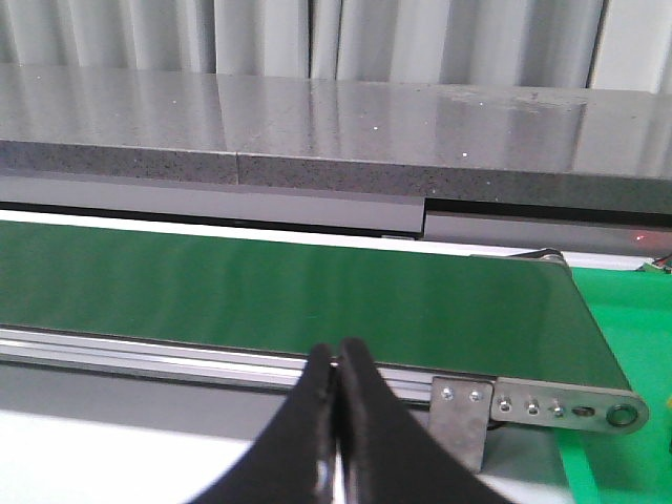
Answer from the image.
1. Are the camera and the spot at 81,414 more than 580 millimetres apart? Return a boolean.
False
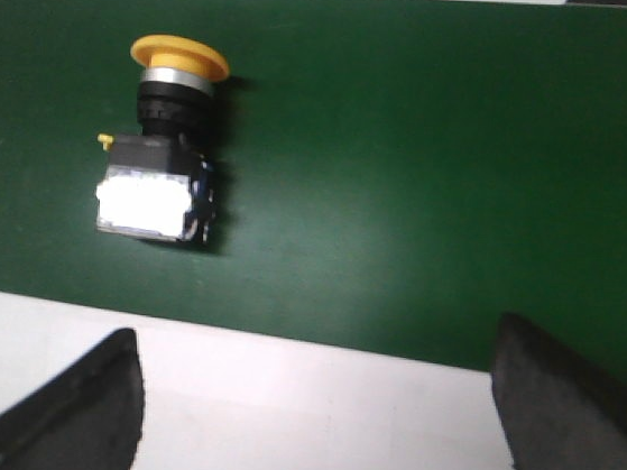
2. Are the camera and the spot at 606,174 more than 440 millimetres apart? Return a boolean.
False
